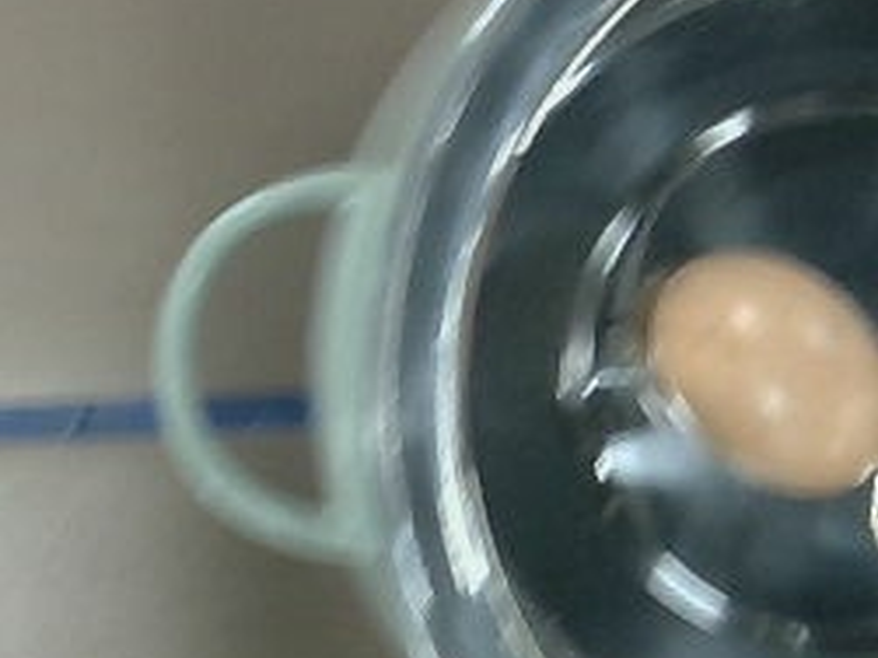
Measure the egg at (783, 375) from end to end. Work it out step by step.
True span: about 5.9 cm
Edges: (694, 260), (864, 478)
Apparent span = sqrt((864 - 694)^2 + (478 - 260)^2) = 276 px
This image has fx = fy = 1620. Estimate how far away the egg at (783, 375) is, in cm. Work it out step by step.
Depth = focal length * true span / apparent span = 1620 * 5.9 / 276 = 34.6 cm
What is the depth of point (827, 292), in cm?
34.3
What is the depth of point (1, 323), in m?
0.409
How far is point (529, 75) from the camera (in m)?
0.284
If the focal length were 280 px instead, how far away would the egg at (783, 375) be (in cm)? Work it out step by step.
Depth = focal length * true span / apparent span = 280 * 5.9 / 276 = 6.0 cm
